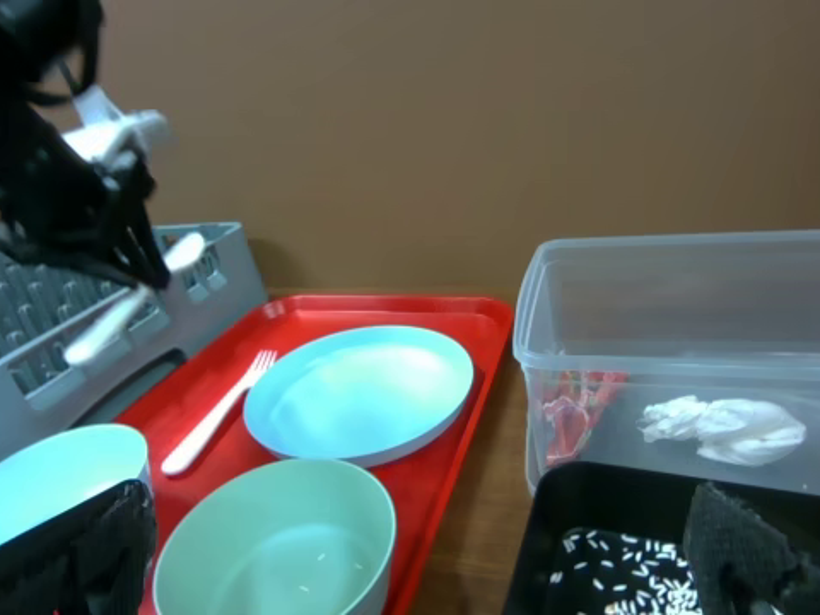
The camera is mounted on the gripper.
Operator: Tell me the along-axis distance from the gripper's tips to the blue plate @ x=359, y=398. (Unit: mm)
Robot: That'd be 311 millimeters.
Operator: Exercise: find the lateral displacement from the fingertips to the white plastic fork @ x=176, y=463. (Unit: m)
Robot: Looks like 0.182 meters to the left.
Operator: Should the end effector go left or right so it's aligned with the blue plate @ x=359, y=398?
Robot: My answer: left.
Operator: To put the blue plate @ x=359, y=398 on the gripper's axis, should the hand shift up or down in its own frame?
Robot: The gripper should go down.
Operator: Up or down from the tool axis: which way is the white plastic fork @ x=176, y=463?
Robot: It's down.
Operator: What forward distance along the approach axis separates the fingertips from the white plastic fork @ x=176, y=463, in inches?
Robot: 9.8 inches along the approach axis.
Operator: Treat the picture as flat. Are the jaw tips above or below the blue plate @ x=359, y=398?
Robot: The jaw tips appear below the blue plate @ x=359, y=398 in the picture.
